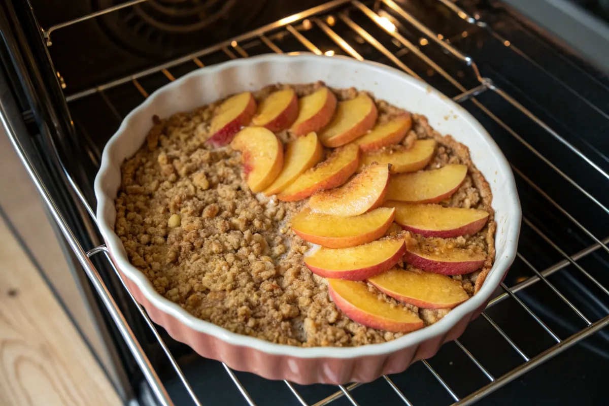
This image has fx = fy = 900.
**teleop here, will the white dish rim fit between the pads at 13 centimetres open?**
No.

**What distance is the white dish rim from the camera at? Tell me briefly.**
I'd estimate 52.9 centimetres.

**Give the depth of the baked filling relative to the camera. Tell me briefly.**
The depth is 62.6 centimetres.

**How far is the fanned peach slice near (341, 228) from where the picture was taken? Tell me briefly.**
Roughly 59.0 centimetres.

